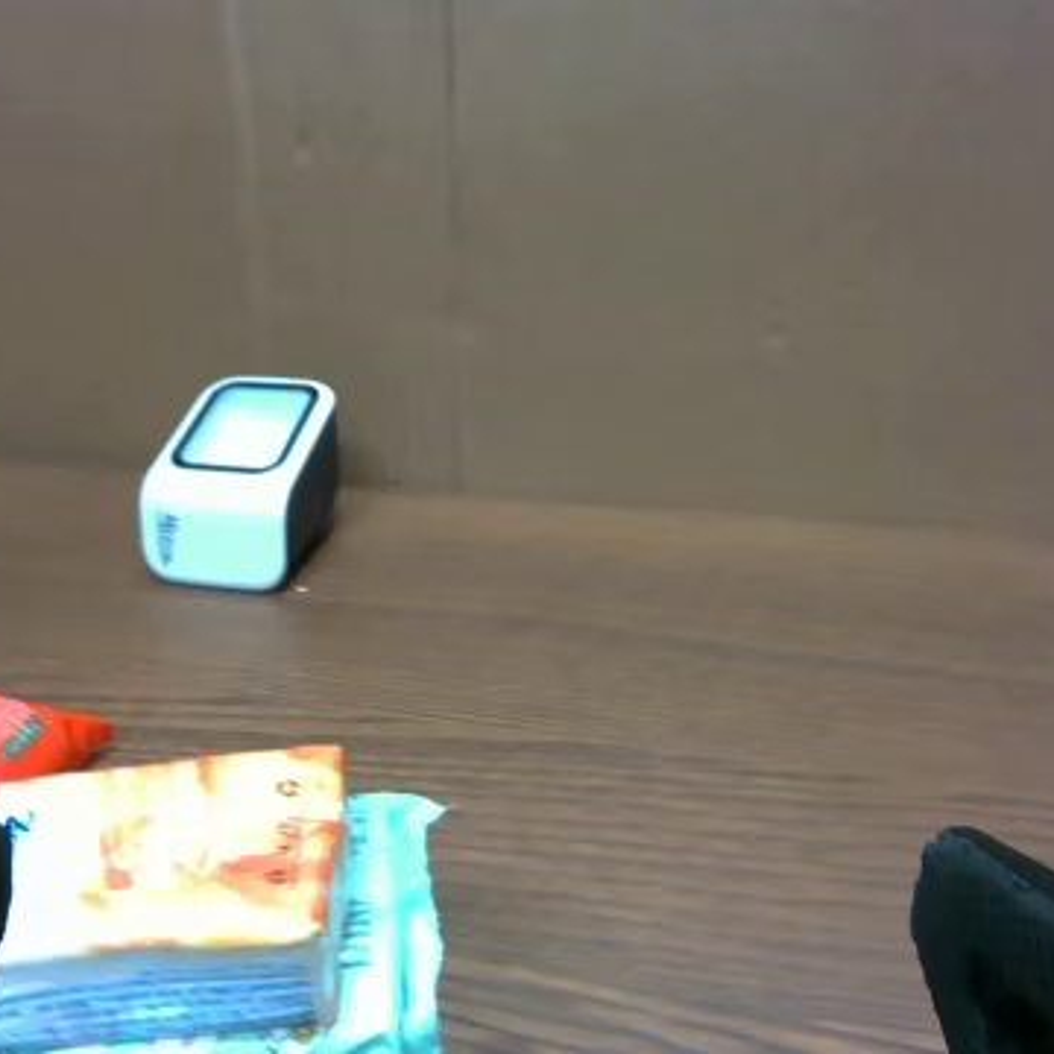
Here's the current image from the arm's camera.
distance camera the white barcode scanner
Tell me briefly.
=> The white barcode scanner is at a depth of 51.7 centimetres.
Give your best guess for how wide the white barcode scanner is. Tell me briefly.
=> The real-world width of the white barcode scanner is close to 11.4 centimetres.
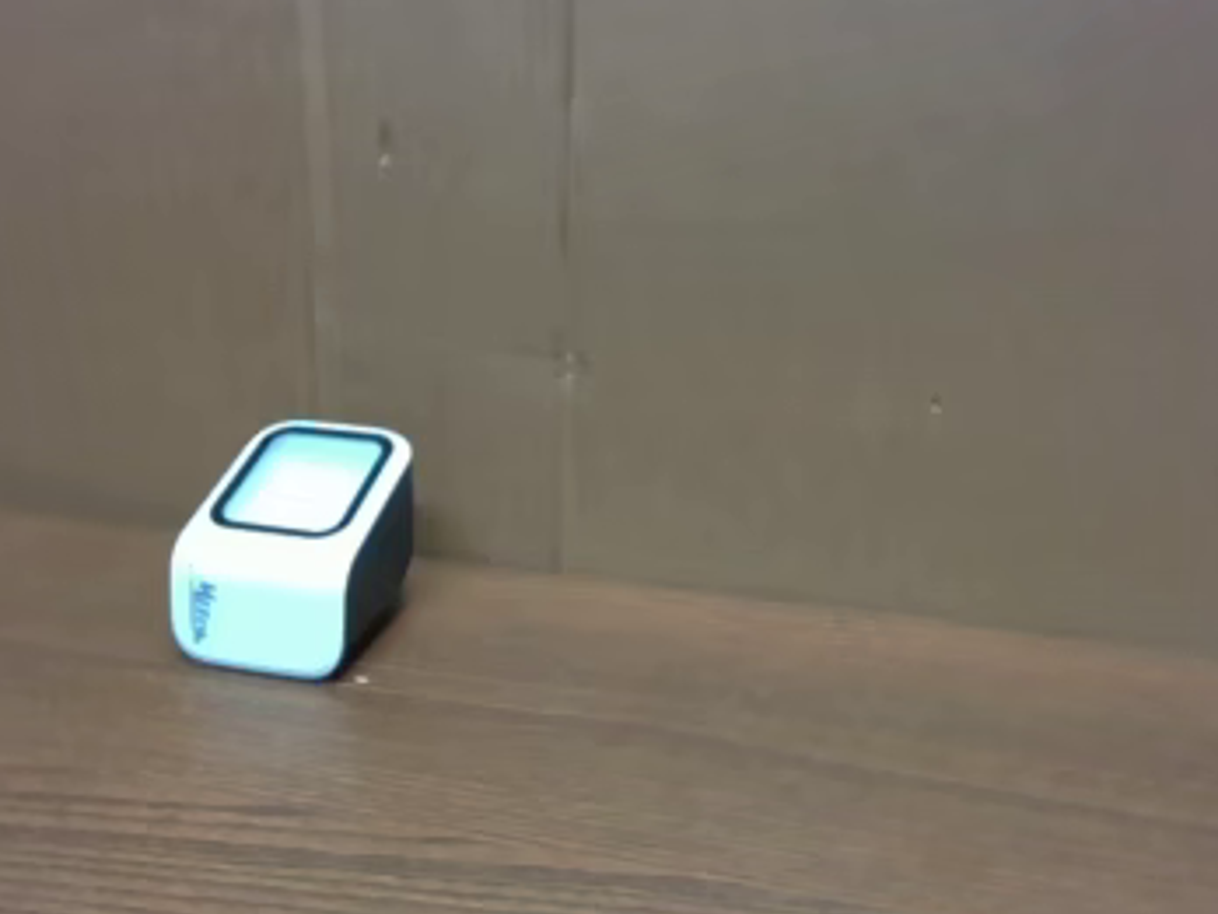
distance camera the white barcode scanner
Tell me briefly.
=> The white barcode scanner is at a depth of 52.2 centimetres.
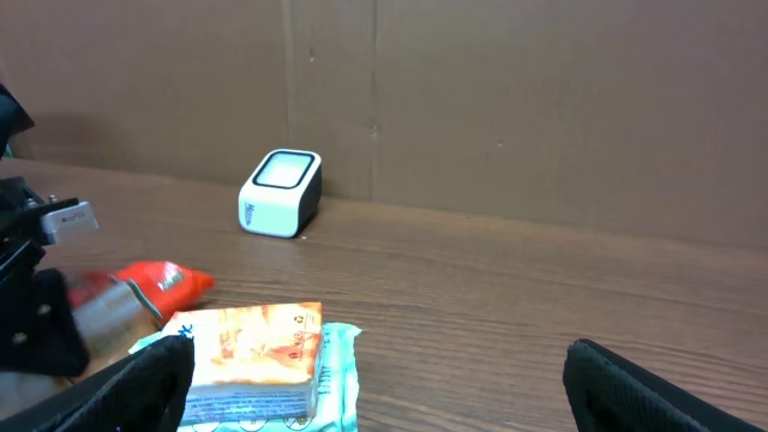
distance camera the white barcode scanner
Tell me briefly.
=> The white barcode scanner is at a depth of 52.2 centimetres.
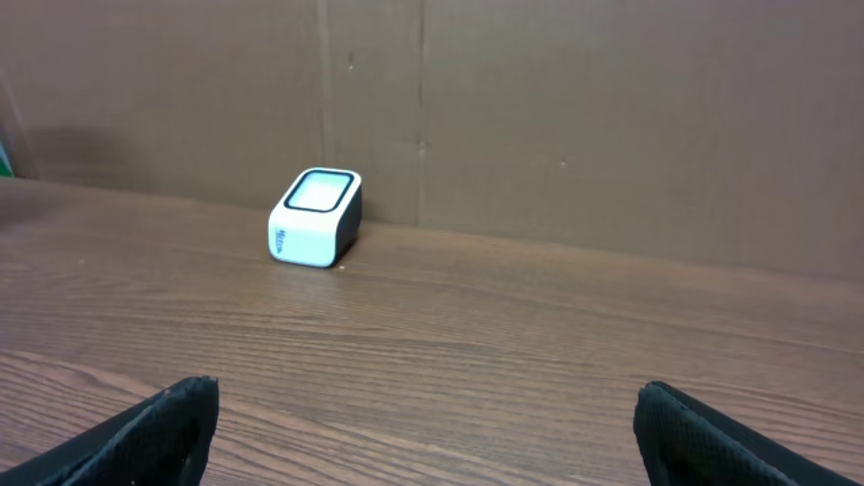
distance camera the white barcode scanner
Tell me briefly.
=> The white barcode scanner is at a depth of 52.2 centimetres.
